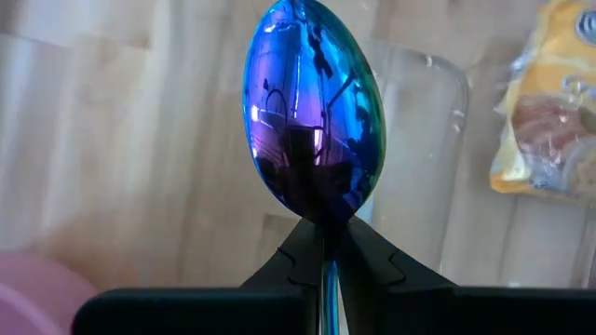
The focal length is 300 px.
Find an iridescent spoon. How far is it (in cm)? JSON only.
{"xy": [313, 106], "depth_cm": 8.2}
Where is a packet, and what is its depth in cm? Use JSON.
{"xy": [545, 158], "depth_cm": 16.2}
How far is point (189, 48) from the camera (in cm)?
18.2
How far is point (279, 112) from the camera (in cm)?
8.3
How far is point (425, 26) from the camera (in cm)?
19.1
